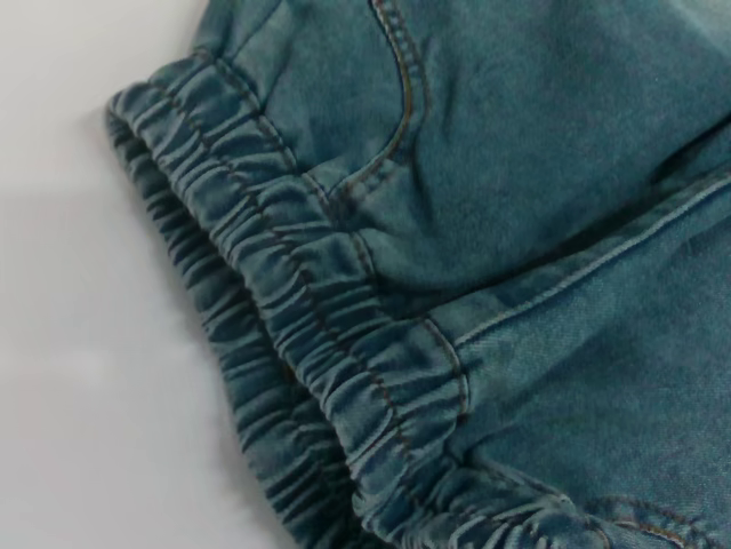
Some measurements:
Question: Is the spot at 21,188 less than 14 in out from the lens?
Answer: yes

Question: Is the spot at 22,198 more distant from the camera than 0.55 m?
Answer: no

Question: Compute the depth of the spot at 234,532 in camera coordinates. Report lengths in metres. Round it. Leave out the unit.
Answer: 0.22

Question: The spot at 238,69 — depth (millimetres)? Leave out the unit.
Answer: 253

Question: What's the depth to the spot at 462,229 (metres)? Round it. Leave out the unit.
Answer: 0.26

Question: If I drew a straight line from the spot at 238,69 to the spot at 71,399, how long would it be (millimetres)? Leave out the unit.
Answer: 127

